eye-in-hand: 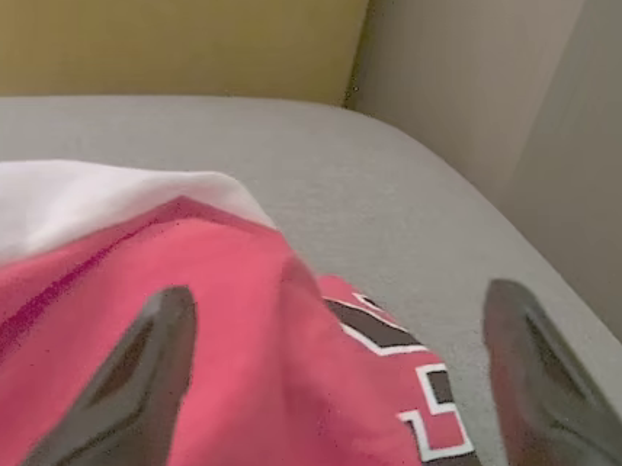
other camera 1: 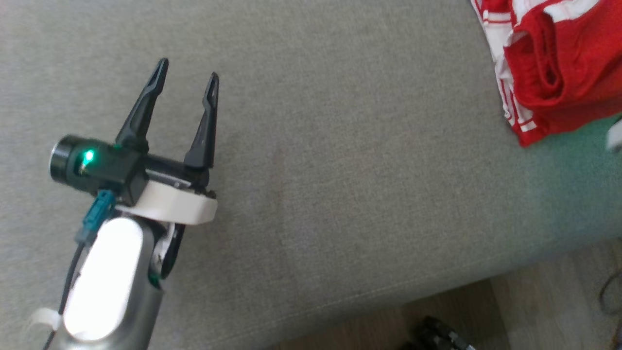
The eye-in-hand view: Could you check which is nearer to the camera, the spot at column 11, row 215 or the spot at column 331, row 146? the spot at column 11, row 215
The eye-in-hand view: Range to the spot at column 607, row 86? 43.1 cm
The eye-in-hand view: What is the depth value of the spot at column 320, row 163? 39.3 cm
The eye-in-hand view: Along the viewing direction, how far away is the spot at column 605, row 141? 46.0 cm
